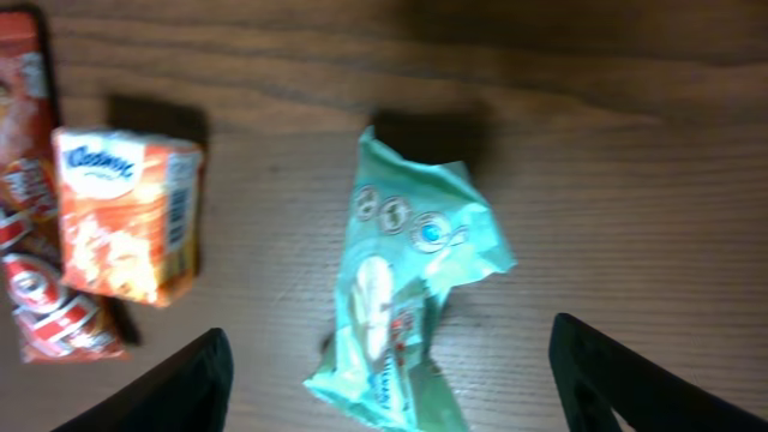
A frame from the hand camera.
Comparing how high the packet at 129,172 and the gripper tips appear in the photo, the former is higher.
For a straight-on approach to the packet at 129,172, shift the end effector 4.0 in to the left and 0.8 in up.
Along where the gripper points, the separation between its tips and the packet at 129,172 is 3.0 in.
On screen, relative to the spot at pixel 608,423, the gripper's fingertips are higher.
